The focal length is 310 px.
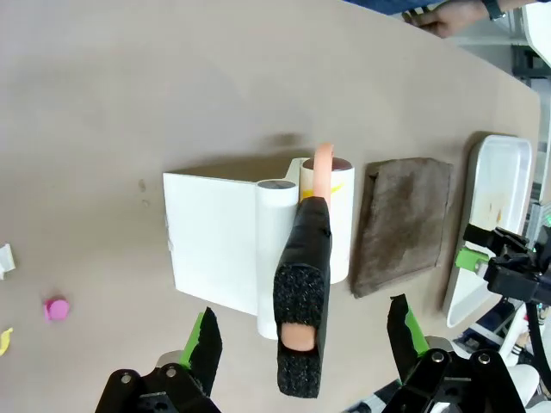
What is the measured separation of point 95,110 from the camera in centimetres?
19.3

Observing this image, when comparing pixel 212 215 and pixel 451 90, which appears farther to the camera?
pixel 451 90

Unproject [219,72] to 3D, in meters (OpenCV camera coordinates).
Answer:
(-0.044, -0.110, 0.228)

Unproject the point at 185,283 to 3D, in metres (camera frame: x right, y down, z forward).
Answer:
(-0.075, 0.060, 0.250)

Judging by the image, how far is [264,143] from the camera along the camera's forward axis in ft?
0.864

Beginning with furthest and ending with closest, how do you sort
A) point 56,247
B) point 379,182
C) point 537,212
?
point 537,212 → point 379,182 → point 56,247

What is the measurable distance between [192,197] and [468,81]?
429mm

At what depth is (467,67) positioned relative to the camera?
373 mm

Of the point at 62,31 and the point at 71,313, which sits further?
the point at 71,313

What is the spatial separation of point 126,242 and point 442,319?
0.580m

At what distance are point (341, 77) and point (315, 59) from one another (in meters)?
0.034

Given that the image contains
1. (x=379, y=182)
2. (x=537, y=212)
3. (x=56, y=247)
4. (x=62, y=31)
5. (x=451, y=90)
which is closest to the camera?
(x=62, y=31)

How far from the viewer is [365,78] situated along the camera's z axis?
0.293m

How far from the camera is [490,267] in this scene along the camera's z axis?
274 millimetres

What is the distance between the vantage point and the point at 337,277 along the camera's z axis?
0.267 m

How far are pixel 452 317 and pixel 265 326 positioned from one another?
48.3 centimetres

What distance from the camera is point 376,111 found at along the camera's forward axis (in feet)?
1.021

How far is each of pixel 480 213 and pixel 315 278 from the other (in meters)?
0.517

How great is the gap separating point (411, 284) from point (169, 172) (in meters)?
0.378

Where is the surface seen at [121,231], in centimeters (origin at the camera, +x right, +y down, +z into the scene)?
(-12.1, 1.5, 22.7)

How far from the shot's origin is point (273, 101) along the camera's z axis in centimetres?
25.6

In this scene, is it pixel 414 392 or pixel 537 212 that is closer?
pixel 414 392

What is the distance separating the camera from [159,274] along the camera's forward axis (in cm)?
25.1
